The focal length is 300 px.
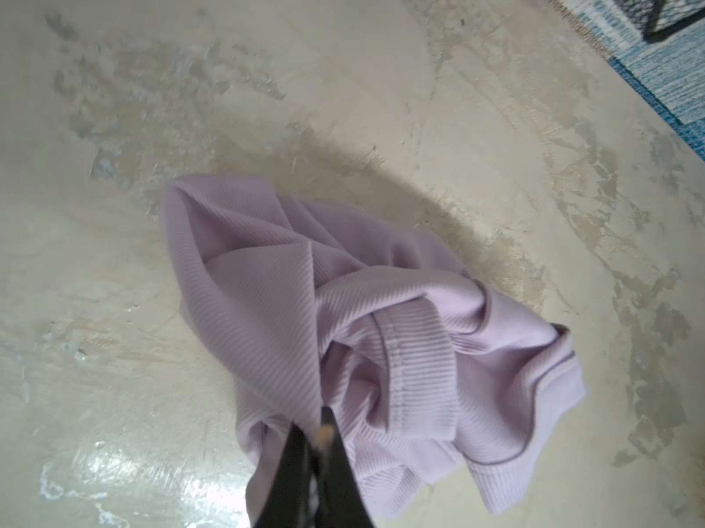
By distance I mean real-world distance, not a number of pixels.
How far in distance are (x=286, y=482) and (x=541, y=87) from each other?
0.358m

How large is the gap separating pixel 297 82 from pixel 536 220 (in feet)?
0.762

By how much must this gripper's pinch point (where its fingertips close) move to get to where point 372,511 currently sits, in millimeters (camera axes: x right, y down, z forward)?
(23, 82, 78)

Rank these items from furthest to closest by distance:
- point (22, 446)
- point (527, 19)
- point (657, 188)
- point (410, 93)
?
point (657, 188), point (527, 19), point (410, 93), point (22, 446)

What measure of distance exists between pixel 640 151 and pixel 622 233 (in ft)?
0.297

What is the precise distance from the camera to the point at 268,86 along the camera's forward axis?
0.190 meters

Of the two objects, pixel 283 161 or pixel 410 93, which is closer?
pixel 283 161

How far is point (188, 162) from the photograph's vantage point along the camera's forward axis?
0.551 feet

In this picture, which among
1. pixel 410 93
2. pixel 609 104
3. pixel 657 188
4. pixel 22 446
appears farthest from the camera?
pixel 657 188

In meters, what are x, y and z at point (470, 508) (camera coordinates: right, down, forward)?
(0.088, 0.175, 0.246)

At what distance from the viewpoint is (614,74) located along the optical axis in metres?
0.340

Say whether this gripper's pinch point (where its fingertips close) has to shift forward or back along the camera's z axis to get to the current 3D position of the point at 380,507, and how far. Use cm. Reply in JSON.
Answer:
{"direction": "forward", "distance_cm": 8.0}

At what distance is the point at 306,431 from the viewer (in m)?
0.080

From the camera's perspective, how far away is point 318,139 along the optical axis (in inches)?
7.99

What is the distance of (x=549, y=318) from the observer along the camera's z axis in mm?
288

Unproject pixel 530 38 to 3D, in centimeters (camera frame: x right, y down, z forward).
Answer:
(16.2, -19.6, 29.2)

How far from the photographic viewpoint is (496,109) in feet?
0.891

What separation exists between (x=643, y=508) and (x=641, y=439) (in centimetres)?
5.9

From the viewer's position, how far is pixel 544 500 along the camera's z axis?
277 mm

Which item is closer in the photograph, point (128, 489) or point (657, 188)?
point (128, 489)

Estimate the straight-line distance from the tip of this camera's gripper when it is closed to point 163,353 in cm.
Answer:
11.6

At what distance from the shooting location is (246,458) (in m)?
0.177

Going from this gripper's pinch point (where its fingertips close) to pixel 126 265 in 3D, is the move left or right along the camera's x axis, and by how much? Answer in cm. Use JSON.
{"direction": "left", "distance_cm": 11.5}

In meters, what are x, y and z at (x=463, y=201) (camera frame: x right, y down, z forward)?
(0.087, -0.048, 0.253)

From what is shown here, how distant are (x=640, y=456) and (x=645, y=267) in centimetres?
17.3

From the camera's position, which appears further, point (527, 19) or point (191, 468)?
point (527, 19)

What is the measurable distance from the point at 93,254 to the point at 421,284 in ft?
0.567
